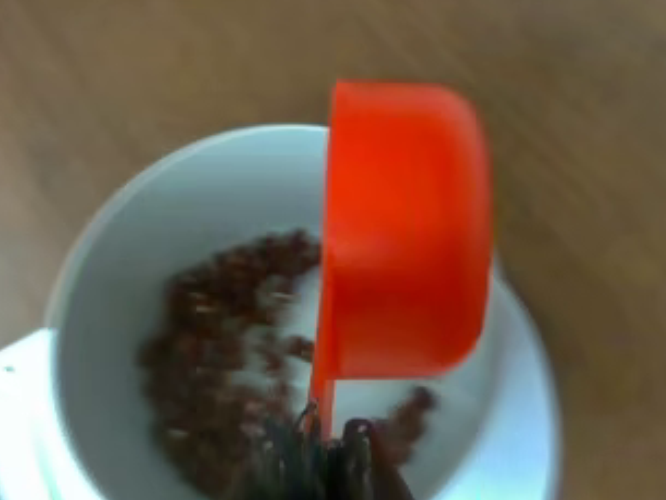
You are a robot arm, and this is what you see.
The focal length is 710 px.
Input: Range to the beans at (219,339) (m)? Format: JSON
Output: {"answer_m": 0.229}
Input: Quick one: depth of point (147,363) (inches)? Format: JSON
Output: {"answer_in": 8.6}
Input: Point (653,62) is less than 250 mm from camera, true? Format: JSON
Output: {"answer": false}
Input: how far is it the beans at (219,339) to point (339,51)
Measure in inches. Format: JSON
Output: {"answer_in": 6.4}
